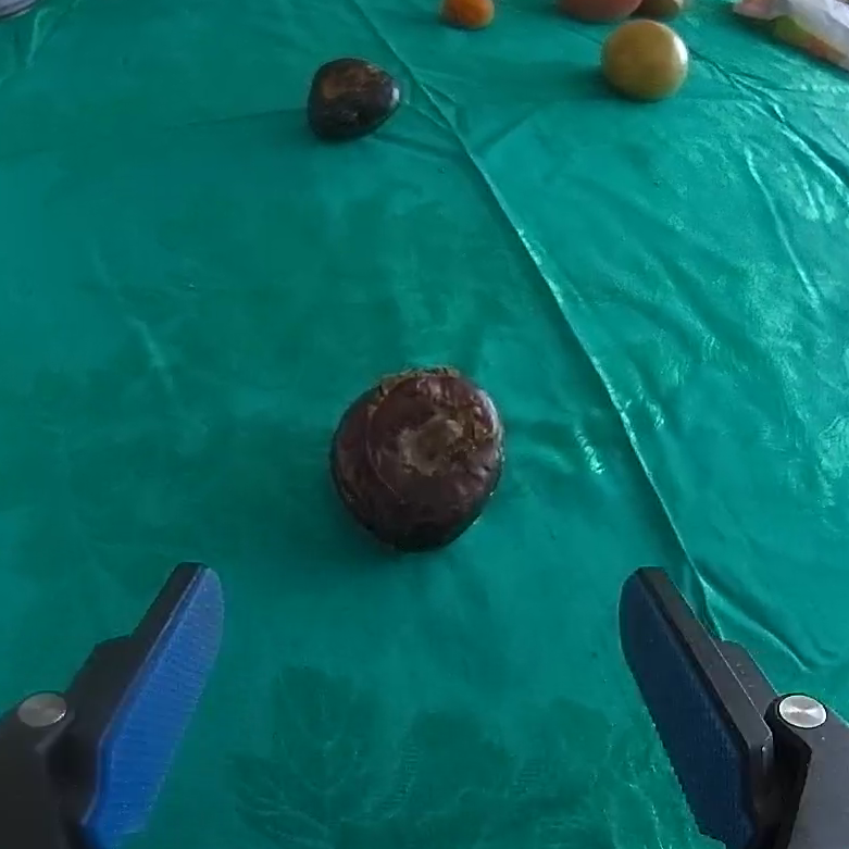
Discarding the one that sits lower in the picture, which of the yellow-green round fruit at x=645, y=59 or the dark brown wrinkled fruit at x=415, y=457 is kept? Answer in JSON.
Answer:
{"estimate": "the yellow-green round fruit"}
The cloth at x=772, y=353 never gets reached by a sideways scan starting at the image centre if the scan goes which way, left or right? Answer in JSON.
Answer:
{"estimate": "left"}
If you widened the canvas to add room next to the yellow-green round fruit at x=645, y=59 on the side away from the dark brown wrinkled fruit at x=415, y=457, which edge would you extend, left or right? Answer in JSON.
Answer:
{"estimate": "right"}
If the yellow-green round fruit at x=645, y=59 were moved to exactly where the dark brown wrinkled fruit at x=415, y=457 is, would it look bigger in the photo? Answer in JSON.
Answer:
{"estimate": "yes"}
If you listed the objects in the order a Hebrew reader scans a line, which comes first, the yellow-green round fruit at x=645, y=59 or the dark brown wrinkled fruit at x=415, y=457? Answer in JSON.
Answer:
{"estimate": "the yellow-green round fruit"}
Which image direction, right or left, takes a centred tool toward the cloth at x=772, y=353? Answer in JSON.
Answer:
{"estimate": "right"}
